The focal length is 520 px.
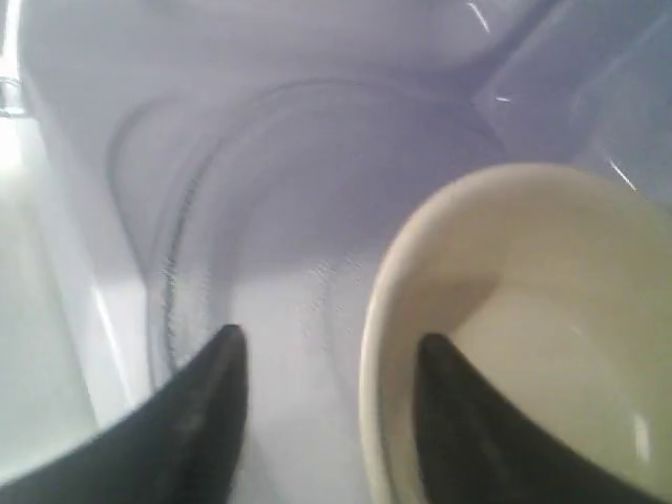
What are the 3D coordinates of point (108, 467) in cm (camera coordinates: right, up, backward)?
(-2.7, -2.9, -6.3)

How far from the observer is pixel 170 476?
0.206ft

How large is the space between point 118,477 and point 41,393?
128 mm

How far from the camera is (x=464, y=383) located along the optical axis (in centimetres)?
9.4

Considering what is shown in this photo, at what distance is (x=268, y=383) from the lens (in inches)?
8.21

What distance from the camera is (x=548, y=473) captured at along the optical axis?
6.7 cm

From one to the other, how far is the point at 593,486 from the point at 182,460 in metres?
0.05

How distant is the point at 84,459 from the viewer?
6.5 centimetres

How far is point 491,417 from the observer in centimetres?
8.1

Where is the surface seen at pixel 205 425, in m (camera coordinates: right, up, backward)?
(-0.019, -0.029, -0.078)

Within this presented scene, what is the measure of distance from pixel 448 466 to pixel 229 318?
0.15m

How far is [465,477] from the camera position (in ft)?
0.23

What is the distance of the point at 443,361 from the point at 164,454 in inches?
2.12

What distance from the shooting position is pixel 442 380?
93 mm

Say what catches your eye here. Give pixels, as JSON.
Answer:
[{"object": "turntable", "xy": [285, 210]}, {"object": "bowl", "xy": [524, 315]}]
